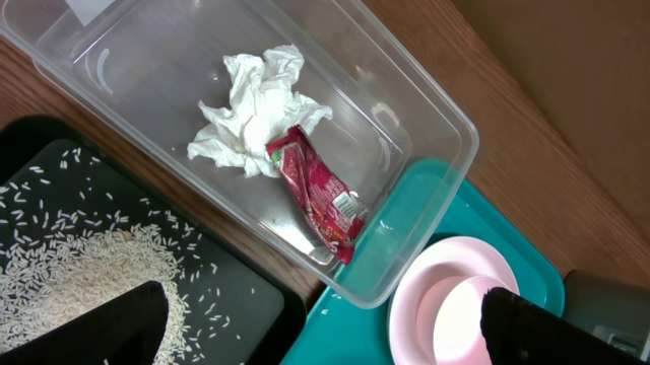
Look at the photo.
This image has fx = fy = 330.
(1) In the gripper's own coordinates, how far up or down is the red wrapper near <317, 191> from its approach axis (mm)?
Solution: Down by 69 millimeters.
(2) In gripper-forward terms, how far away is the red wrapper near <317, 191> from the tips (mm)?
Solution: ~201 millimeters.
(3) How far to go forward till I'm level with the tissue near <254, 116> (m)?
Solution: ~0.198 meters.
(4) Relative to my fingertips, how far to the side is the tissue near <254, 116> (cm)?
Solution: Left by 5.9 centimeters.
